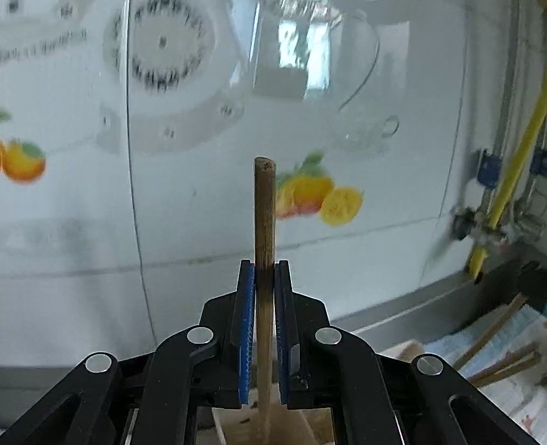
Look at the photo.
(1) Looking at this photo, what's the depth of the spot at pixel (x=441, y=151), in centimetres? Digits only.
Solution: 32.2
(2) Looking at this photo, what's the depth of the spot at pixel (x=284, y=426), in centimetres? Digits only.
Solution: 24.4
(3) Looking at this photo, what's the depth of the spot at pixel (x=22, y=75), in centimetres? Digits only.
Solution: 14.8
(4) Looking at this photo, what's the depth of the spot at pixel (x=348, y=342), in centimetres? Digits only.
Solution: 8.0
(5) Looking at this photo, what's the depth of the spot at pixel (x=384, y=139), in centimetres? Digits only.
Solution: 28.2
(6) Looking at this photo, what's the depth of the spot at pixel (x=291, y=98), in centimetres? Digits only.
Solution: 23.1
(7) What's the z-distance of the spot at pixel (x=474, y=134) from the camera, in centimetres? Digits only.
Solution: 33.7
